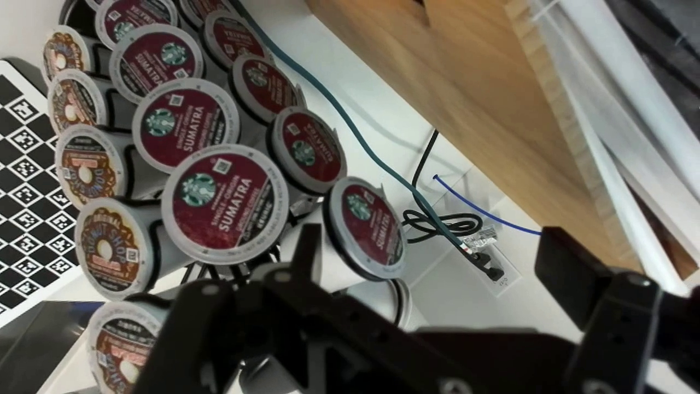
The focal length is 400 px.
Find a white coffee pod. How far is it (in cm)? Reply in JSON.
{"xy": [156, 56], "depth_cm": 22.0}
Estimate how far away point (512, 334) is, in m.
0.096
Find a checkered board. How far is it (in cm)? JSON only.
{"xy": [40, 267], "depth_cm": 42.2}
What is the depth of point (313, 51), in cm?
47.8
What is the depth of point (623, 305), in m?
0.097
